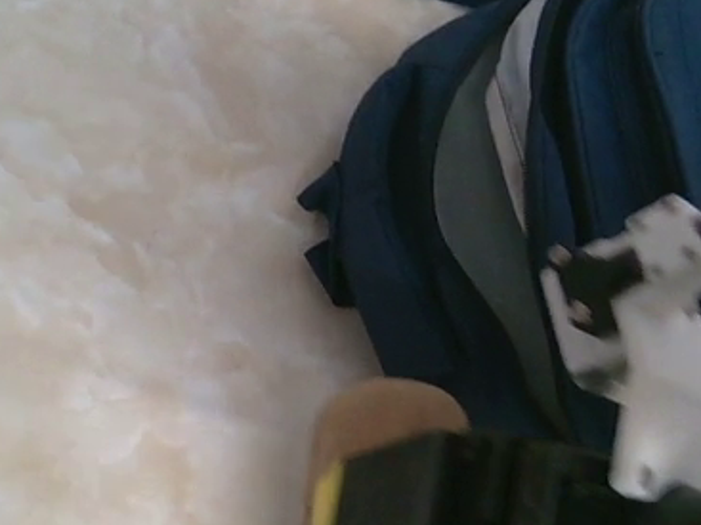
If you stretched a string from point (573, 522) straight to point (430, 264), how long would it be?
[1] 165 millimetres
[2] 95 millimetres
[1]
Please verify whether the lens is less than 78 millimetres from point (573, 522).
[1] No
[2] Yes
[1]
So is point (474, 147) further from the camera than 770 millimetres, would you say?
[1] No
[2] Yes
[1]
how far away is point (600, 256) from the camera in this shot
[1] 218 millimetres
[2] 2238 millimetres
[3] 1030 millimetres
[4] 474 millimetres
[1]
